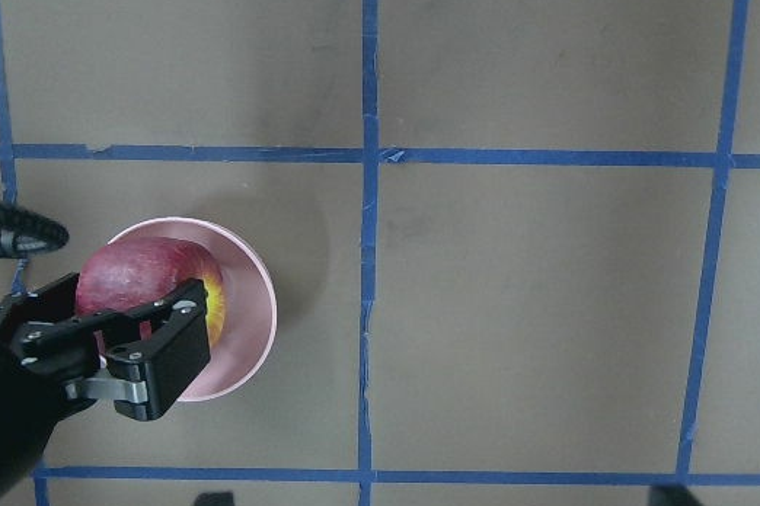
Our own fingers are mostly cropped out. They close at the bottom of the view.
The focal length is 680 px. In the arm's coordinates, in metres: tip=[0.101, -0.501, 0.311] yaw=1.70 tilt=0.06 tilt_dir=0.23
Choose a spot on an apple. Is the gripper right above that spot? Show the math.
Apple: at (133, 272)
Where the gripper would land: (405, 273)
Offset right in the picture ≈ -0.146 m
Offset up in the picture ≈ 0.024 m
Picture right, in the arm's axes = (cos(yaw), sin(yaw)) = (cos(1.70), sin(1.70)) = (-0.129, 0.992)
Picture up, in the arm's axes = (-sin(yaw), cos(yaw)) = (-0.992, -0.129)
Move = offset right · picture right + offset up · picture up = -0.146 · (-0.129, 0.992) + 0.024 · (-0.992, -0.129) = (-0.005, -0.148) m
Target = tip + move = (0.101, -0.501) + (-0.005, -0.148) = (0.096, -0.649) m
Length of the move = √((-0.005)² + (-0.148)²) = 0.148 m
Lined up (within 0.02 m)? 0.148 ≥ 0.02, so no
